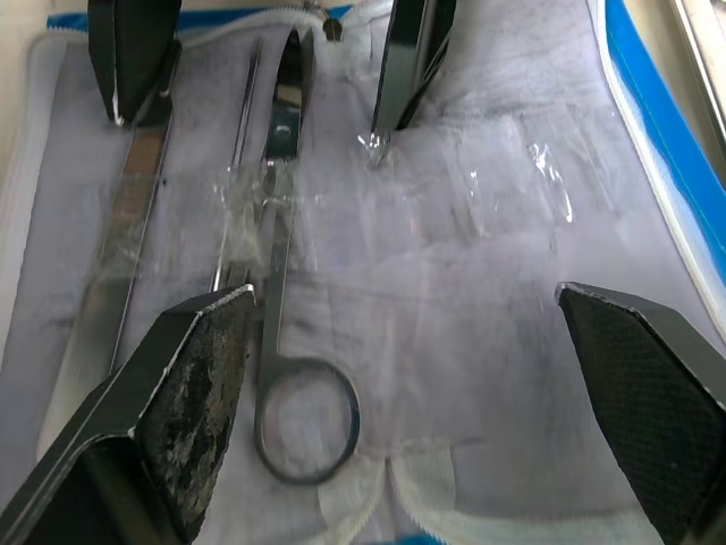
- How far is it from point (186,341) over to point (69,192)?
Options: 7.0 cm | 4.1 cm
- 7.0 cm
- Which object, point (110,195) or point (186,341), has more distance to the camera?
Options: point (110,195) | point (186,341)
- point (110,195)
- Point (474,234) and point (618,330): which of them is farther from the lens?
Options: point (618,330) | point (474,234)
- point (474,234)
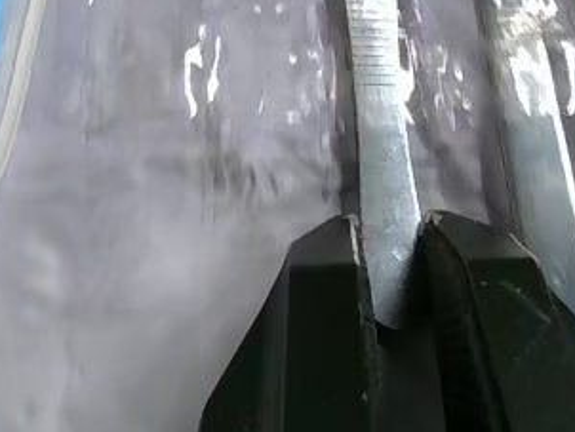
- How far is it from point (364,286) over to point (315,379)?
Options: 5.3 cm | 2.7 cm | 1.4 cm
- 1.4 cm
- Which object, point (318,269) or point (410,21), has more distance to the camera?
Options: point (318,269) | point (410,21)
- point (410,21)
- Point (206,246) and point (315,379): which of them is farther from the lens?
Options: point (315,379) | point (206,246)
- point (206,246)
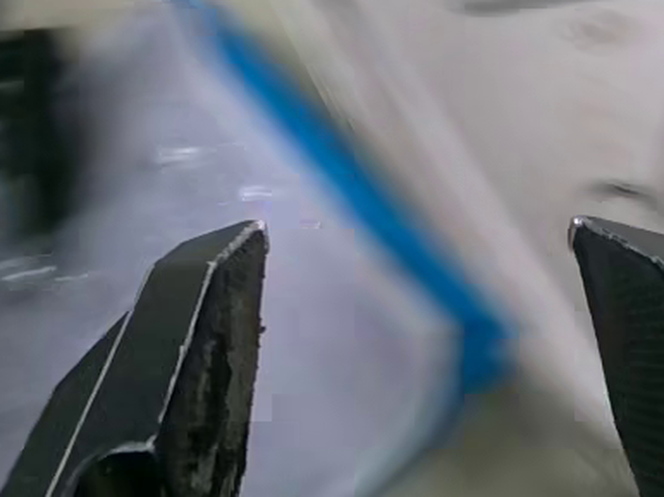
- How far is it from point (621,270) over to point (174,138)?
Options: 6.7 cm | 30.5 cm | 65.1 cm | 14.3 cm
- 14.3 cm
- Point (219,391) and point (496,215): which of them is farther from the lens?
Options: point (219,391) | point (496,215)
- point (496,215)
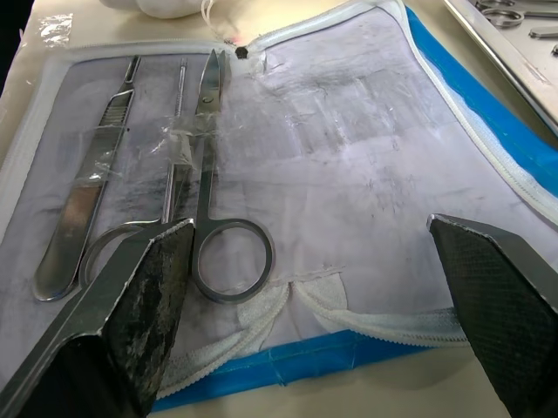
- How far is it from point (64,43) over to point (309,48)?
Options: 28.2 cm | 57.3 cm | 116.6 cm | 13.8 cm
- 13.8 cm
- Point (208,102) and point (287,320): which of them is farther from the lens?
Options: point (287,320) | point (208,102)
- point (208,102)
